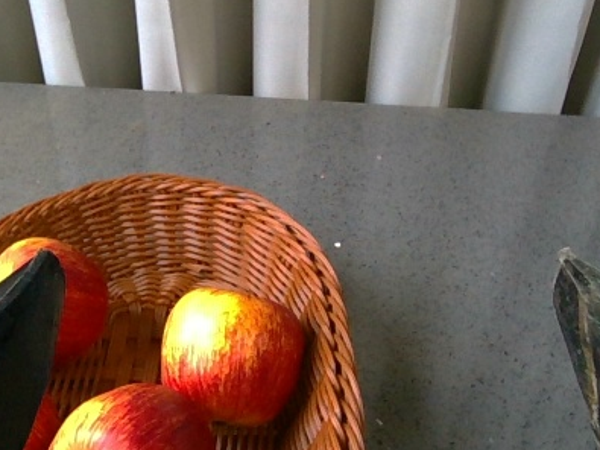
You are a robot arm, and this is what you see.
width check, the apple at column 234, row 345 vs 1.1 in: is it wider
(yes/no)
Yes.
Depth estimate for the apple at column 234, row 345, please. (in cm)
29.1
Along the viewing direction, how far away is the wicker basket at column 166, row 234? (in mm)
430
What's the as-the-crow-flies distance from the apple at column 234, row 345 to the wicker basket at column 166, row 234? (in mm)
152
